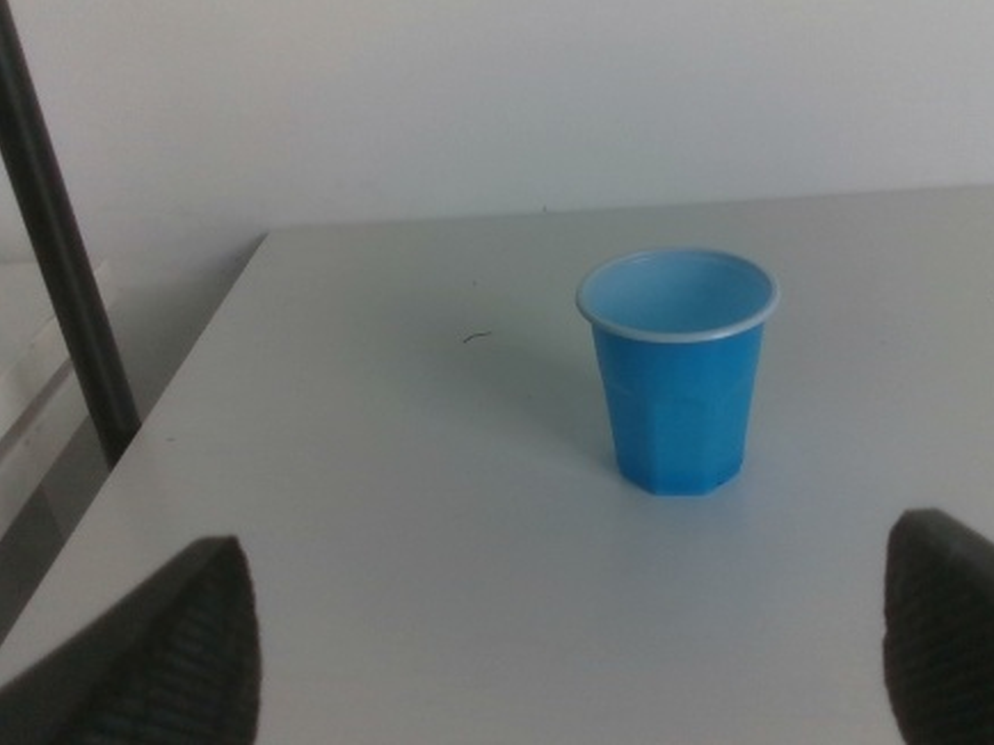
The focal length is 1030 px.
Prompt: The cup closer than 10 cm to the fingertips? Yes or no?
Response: no

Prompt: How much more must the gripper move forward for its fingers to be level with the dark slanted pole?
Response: approx. 34.7 cm

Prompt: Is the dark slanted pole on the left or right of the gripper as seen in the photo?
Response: left

